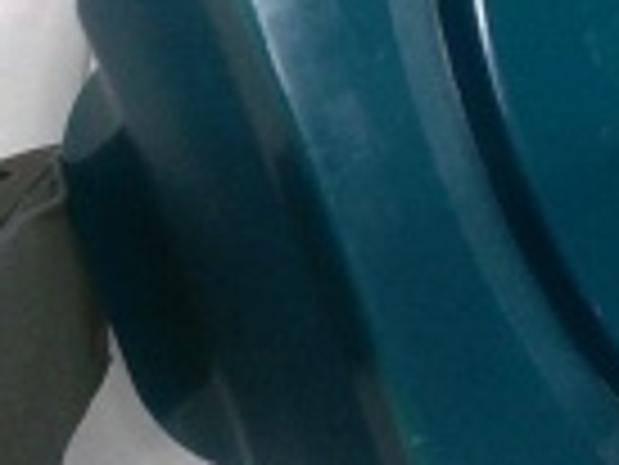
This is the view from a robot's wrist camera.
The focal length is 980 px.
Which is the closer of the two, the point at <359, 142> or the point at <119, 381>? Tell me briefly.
Closer: the point at <359, 142>
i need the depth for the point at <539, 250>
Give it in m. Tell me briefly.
Maybe 0.083 m.
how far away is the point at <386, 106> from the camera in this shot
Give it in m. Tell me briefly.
0.076 m.
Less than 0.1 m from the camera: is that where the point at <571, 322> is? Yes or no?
Yes
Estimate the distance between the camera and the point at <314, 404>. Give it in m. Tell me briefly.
Looks like 0.074 m.
